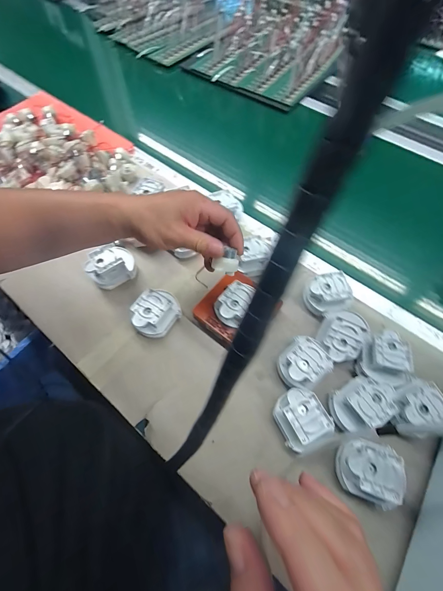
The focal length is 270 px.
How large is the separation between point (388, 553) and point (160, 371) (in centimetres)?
32.8

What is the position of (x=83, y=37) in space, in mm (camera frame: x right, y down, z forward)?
(-538, -1007, 1061)

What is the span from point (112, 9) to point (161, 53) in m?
0.317

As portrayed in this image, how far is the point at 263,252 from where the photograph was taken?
0.424 m

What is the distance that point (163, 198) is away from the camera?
0.295m

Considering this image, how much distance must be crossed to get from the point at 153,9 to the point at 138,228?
1009 millimetres

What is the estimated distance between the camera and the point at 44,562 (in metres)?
0.197

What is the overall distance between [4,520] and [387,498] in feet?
1.109

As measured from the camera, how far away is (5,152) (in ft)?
1.692

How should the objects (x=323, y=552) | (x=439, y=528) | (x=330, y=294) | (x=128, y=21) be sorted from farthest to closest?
(x=128, y=21), (x=330, y=294), (x=439, y=528), (x=323, y=552)

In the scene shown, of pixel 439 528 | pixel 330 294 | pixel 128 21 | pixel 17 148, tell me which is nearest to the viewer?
pixel 439 528

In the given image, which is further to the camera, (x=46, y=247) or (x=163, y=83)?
(x=163, y=83)

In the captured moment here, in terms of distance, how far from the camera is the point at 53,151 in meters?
0.510

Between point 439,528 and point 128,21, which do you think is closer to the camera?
point 439,528

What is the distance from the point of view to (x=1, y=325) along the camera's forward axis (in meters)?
0.777

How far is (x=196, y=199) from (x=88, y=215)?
0.378 feet

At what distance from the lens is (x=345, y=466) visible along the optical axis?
0.314 m

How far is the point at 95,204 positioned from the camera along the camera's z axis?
0.284 metres

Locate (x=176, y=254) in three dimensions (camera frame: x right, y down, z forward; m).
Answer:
(-0.076, -0.069, 0.459)

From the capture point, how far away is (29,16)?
1153mm

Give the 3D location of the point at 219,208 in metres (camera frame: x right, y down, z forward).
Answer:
(-0.002, -0.095, 0.298)

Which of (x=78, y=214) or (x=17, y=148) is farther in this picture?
(x=17, y=148)

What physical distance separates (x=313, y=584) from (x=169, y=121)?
127.8cm
